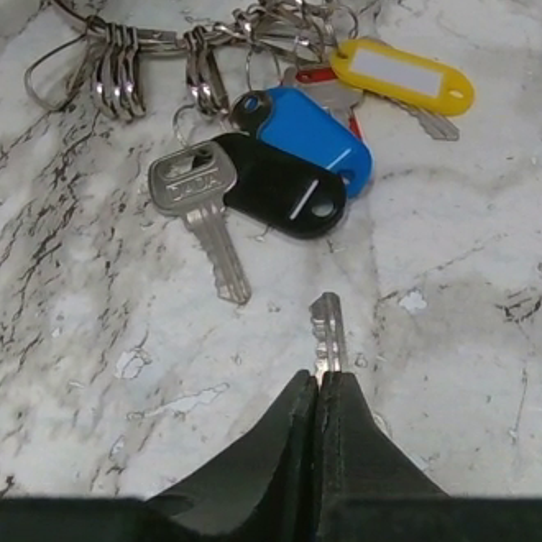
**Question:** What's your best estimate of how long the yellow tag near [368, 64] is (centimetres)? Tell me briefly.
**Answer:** Somewhere around 4.8 centimeters.

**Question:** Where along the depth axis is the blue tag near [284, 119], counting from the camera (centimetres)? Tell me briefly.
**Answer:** Close to 19.0 centimeters.

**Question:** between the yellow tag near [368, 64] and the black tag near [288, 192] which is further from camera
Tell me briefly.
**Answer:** The yellow tag is the farther one.

